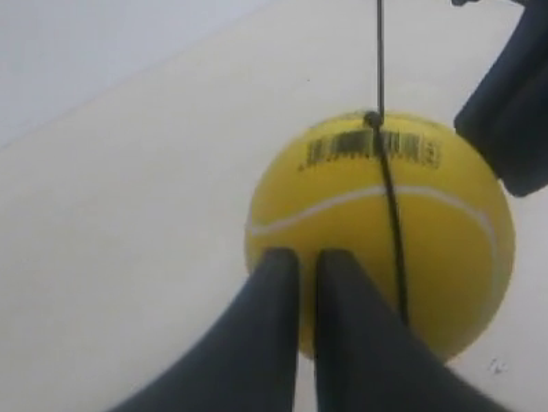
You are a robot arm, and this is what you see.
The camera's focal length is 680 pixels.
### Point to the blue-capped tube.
No blue-capped tube in view, so I can't say.

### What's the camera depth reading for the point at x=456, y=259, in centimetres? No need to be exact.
13 centimeters

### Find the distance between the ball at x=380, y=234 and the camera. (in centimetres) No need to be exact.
13 centimeters

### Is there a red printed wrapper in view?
No

